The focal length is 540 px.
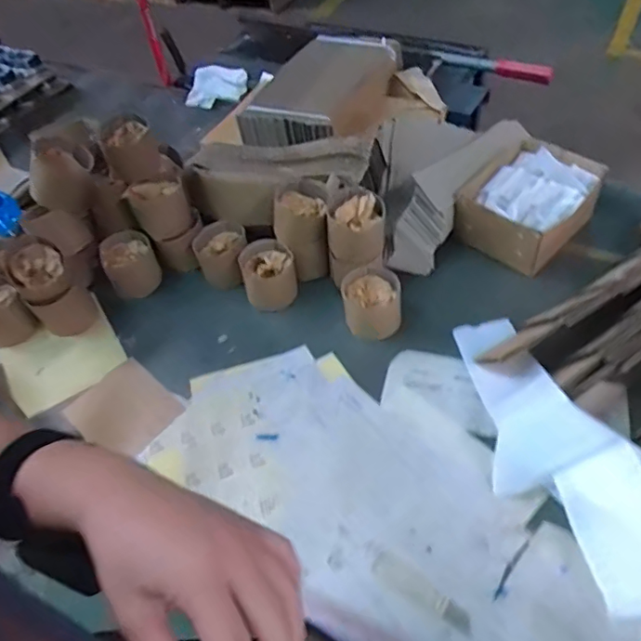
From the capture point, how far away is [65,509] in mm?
313

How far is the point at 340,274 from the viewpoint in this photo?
2.565 feet

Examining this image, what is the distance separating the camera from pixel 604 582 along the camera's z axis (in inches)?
20.66

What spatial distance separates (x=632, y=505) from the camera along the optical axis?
1.811ft

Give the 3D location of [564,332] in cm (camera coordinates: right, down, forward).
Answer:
(30.6, 1.5, 68.1)

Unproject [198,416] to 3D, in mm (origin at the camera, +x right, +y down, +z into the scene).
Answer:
(-162, 127, 717)

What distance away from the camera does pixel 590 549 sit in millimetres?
540

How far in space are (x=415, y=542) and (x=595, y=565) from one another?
176mm

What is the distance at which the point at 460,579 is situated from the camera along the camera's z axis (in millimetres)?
558

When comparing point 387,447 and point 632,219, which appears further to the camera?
point 632,219

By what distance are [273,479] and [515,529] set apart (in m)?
0.277

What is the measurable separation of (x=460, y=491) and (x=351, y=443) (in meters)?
0.138

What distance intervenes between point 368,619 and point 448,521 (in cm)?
13.3

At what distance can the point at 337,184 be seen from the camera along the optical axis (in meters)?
0.854

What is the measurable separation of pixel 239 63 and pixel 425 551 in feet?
4.368

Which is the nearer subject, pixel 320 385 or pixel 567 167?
pixel 320 385

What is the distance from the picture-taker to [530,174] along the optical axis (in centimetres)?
84.4

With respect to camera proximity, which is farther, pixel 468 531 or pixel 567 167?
pixel 567 167

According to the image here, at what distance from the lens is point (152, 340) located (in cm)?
82.6

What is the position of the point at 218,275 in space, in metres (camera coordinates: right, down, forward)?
(-0.160, -0.071, 0.852)

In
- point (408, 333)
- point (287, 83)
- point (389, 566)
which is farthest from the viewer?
point (287, 83)

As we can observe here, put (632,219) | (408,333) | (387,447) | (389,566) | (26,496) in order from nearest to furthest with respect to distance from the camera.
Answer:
(26,496) → (389,566) → (387,447) → (408,333) → (632,219)

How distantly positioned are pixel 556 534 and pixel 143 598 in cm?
45.7
